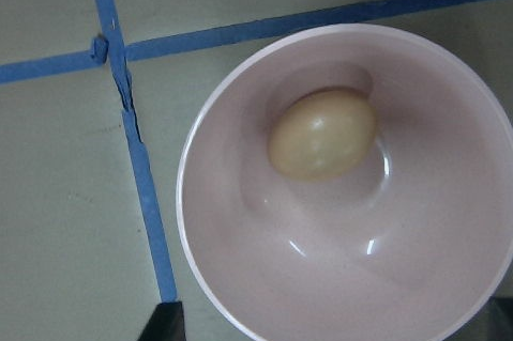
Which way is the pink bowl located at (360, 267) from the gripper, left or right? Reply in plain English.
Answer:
For alignment with the pink bowl located at (360, 267), the direction of travel is right.
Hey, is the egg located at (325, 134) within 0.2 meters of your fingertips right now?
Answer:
yes
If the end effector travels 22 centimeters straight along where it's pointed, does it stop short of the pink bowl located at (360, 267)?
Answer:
no
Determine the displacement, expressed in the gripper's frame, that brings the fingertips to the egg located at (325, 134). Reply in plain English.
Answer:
Measured from the fingertips in the gripper's frame, the egg located at (325, 134) lies 0.003 meters to the right, 0.048 meters up and 0.090 meters forward.
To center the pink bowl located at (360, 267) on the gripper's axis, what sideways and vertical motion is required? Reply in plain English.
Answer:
In the gripper's frame, pointing the fingers straight at the pink bowl located at (360, 267) calls for a shift of 0.023 meters to the right and 0.026 meters down.
